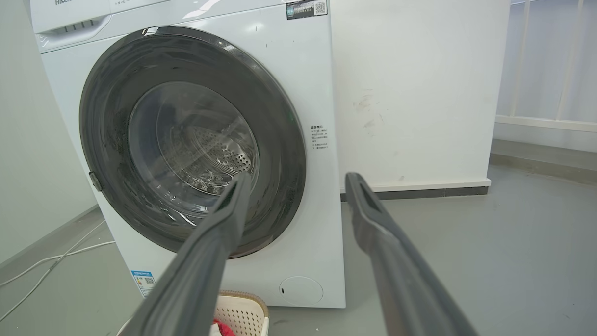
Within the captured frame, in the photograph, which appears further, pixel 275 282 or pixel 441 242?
pixel 441 242

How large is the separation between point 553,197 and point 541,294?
609mm

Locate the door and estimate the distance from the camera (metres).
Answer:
(103, 133), 0.493 metres

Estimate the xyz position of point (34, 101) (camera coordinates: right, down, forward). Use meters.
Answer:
(-1.183, -0.297, 1.005)

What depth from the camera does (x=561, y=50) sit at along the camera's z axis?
1087 mm

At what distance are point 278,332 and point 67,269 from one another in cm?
94.7

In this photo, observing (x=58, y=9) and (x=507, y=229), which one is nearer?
(x=58, y=9)

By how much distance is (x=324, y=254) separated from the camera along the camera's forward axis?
0.57 m

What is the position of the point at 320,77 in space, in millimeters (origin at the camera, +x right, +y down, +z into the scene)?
(37, -157, 420)

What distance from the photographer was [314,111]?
17.46 inches

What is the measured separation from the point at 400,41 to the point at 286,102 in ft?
2.43

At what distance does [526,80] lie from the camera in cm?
123.0

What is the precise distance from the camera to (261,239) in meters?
0.52

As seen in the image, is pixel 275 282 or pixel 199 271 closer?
pixel 199 271

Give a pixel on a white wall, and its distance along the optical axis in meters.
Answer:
(418, 90), 0.962 meters

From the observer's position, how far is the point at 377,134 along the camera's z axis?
1050 mm

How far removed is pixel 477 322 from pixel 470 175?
0.68 metres

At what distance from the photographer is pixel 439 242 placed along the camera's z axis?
861 millimetres

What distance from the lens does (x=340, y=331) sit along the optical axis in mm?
610
